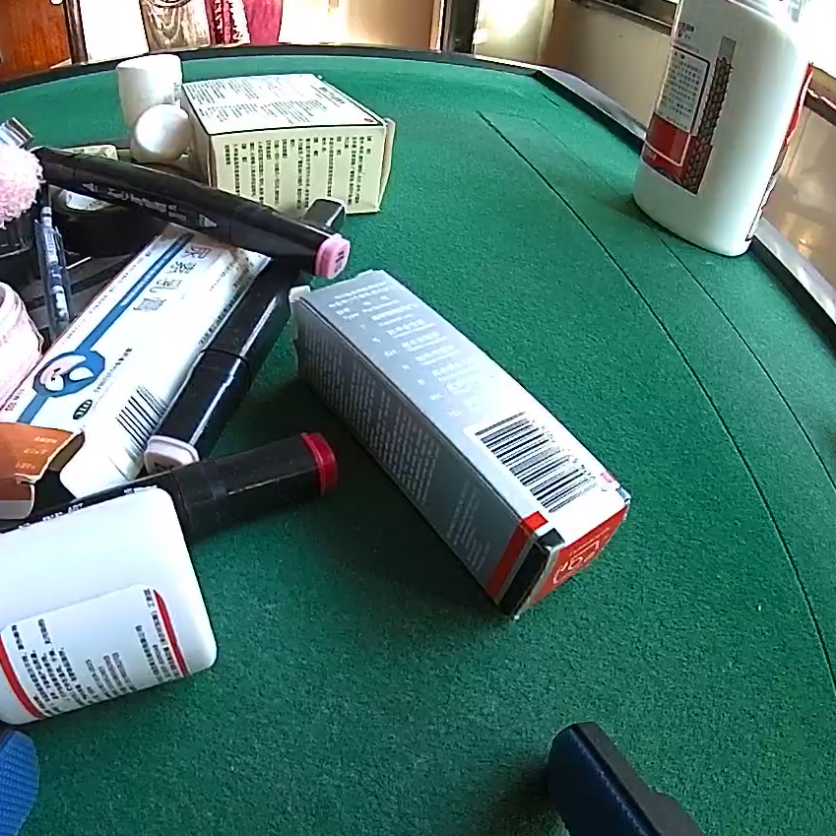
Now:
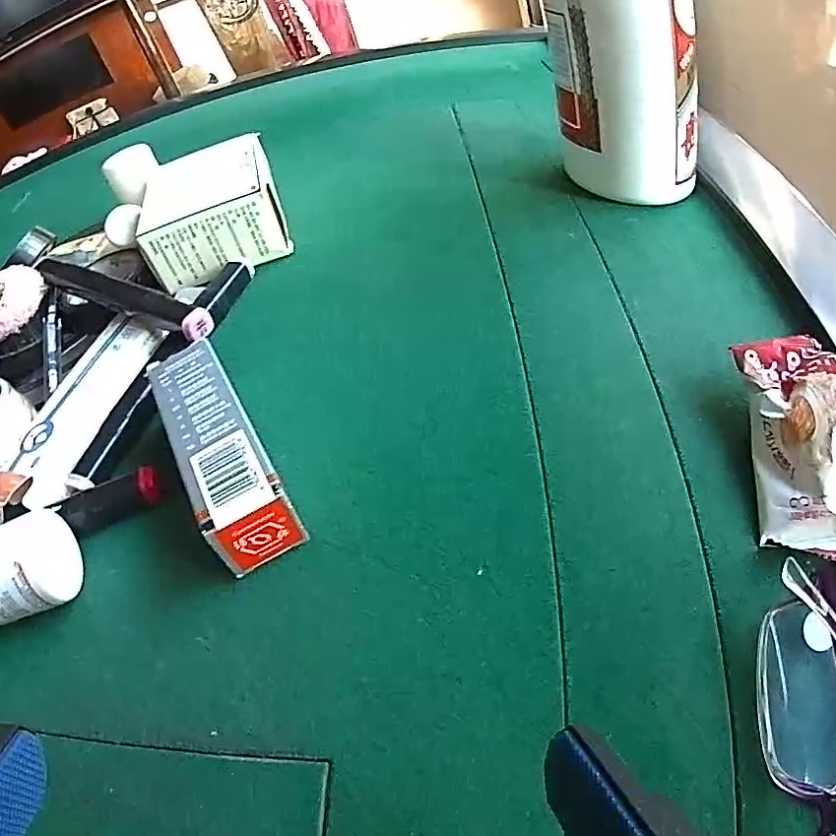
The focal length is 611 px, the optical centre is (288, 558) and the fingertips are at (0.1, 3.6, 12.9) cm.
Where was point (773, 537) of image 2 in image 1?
out of view
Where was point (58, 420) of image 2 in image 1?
[107, 352]
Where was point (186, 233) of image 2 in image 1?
[275, 149]
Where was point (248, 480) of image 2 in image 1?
[578, 476]
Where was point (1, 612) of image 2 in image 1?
[75, 690]
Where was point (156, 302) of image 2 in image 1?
[261, 215]
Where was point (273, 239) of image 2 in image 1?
[368, 189]
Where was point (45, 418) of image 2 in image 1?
[78, 347]
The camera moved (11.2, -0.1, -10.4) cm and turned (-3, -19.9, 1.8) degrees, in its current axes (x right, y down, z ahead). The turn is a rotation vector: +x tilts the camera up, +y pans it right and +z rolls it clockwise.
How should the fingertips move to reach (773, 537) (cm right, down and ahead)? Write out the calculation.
Same point in image 1: out of view, so can't triangulate
Depth by eye ≈ 15.0 cm
Right of the camera ≈ 15.6 cm
Down from the camera ≈ -0.7 cm
Offset = (right, down, depth) - fingertips = (15.6, -0.7, 15.0) - (0.1, 3.6, 12.9) = (15.5, -4.3, 2.1) cm
Between the fingers? no
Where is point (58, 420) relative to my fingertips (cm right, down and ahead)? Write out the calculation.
Same point in image 1: (107, 352)
Lens distortion: large, but it mostly cancels out here
With the camera's turn undone = (107, 352) rotated by (3, 19.9, -1.8) degrees = (316, 327)
Parallax in x = 316 - 58 = 258 px
Pixels from centre = 316 - 288 = 28 px
Depth = (focal length × move right - pixels from centre × move ahead) / parallax = (611 × 11.2 - 28 × (-10.4)) / 258 = (6843.2 - (-291.2)) / 258 = 7134.4 / 258 = 27.7 cm
Right of the camera ≈ -11.2 cm
Down from the camera ≈ -6.6 cm
Offset = (right, down, depth) - fingertips = (-11.2, -6.6, 27.7) - (0.1, 3.6, 12.9) = (-11.3, -10.2, 14.8) cm
Between the fingers? no
